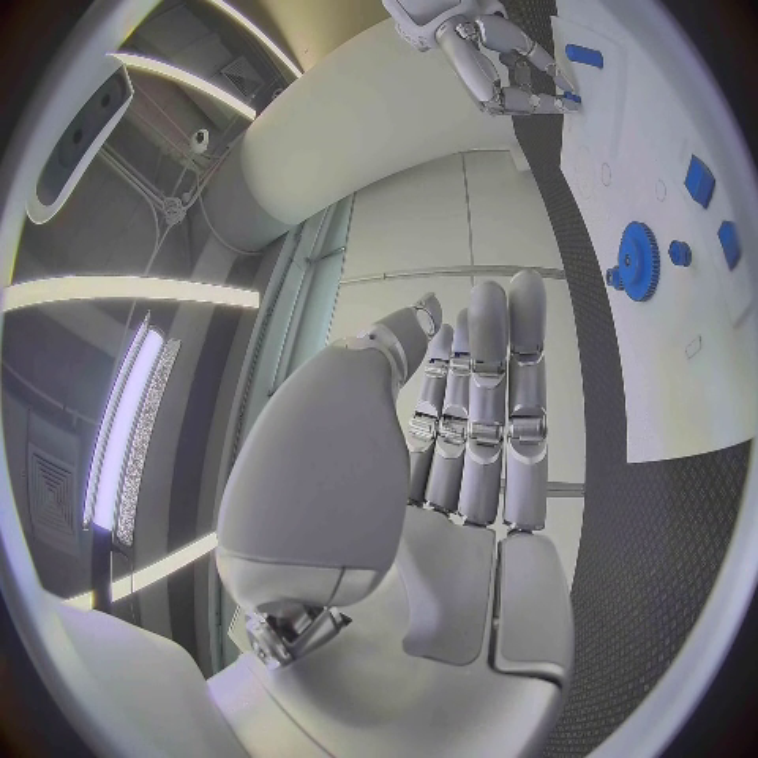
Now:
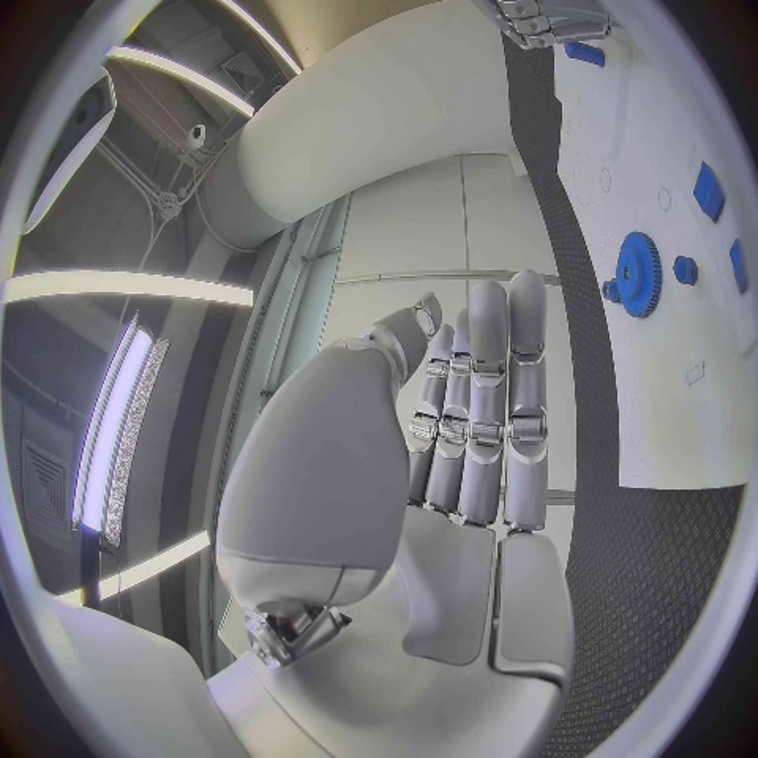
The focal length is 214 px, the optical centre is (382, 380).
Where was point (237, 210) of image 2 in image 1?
[241, 213]
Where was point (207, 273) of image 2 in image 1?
[213, 277]
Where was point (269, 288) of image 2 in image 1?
[274, 289]
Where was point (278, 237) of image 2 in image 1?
[283, 239]
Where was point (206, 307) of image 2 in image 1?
[212, 310]
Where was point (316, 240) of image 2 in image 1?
[320, 242]
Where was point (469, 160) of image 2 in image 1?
[471, 157]
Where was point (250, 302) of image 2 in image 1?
[256, 303]
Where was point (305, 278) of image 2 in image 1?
[310, 279]
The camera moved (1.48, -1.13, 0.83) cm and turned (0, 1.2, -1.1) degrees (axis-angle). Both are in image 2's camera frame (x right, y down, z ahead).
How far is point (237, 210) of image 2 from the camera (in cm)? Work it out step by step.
Same point in image 1: (241, 213)
Lens distortion: too large to triangulate
Depth ≈ 127.6 cm
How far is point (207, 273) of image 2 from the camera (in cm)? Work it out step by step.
Same point in image 1: (213, 277)
Lens distortion: too large to triangulate
Depth ≈ 132.7 cm
